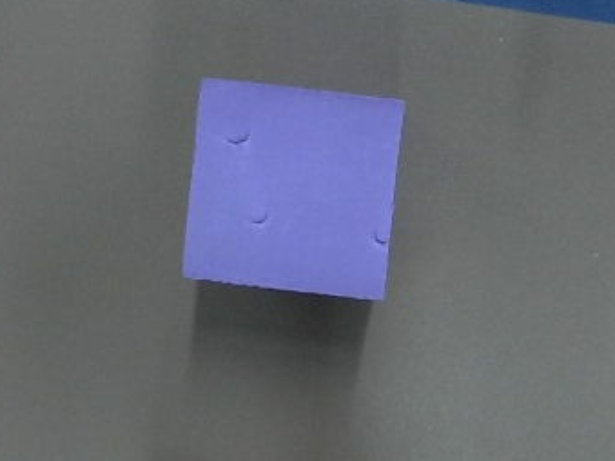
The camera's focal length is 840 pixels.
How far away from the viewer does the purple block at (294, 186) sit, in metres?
0.248 m

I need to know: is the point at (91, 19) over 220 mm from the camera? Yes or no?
yes

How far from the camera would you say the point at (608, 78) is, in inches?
11.7 in

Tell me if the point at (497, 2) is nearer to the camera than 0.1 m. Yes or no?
no

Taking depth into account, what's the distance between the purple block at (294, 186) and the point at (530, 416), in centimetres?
13.5 cm

